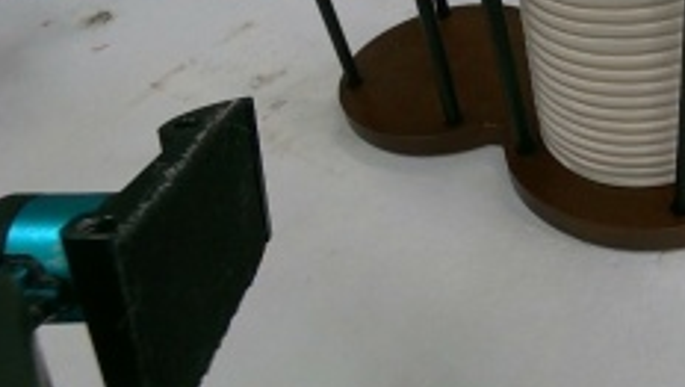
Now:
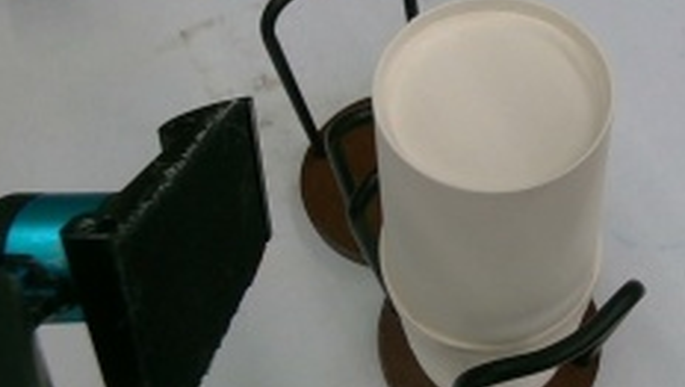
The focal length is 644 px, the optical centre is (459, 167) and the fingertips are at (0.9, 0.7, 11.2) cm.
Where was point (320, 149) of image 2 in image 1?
[355, 77]
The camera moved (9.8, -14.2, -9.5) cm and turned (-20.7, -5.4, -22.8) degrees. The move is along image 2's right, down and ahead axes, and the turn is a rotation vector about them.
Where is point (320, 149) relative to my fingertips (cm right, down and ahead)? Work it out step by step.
Same point in image 1: (355, 77)
Lens distortion: small
Without the rotation = (355, 77) rotated by (20.7, 5.4, 22.8) degrees = (504, -204)
Shift in y = -204 - 149 = -353 px
Pixels from centre = -204 - 167 = -371 px
Depth = (focal length * move down - pixels from centre * move ahead) / shift = (644 * (-14.2) - (-371) * (-9.5)) / (-353) = (-9144.8 - 3524.5) / (-353) = -12669.3 / (-353) = 35.9 cm
Right of the camera = (x - centre x) * depth / focal length = (320 - 459) * 35.9 / 644 = -7.7 cm
Down from the camera = (y - centre y) * depth / focal length = (149 - 167) * 35.9 / 644 = -1.0 cm
From the fingertips = (right, down, depth) - fingertips = (-7.7, -1.0, 35.9) - (0.9, 0.7, 11.2) = (-8.6, -1.7, 24.7) cm
Between the fingers? no
